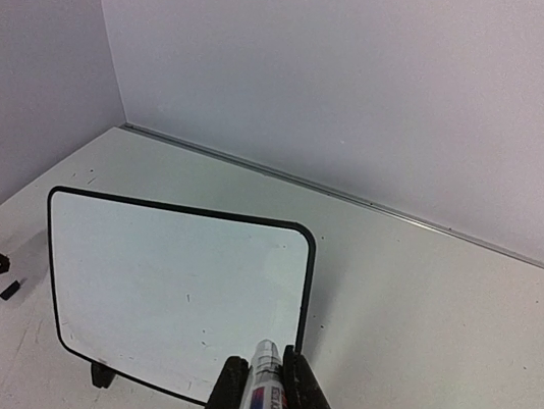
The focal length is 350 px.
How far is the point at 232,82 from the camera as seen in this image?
641mm

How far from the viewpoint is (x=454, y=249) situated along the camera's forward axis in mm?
518

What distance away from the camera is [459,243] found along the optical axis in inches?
20.83

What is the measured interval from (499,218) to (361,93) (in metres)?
0.31

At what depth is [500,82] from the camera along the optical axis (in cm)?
38.5

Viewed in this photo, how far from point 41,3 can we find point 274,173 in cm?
64.2

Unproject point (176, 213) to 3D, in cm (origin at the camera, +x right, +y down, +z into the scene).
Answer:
(-8.4, 0.8, 30.4)

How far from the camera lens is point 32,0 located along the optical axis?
53.6 centimetres

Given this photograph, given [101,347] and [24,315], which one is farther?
[24,315]

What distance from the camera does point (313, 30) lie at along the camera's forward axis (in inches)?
19.32

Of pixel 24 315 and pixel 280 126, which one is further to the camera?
pixel 280 126

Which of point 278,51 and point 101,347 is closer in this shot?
point 101,347

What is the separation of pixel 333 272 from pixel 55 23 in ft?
2.54

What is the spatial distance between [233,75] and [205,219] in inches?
16.46

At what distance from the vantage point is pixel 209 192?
0.64m

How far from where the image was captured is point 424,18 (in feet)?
1.28

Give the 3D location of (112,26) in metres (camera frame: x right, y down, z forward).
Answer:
(-0.387, -0.432, 0.716)

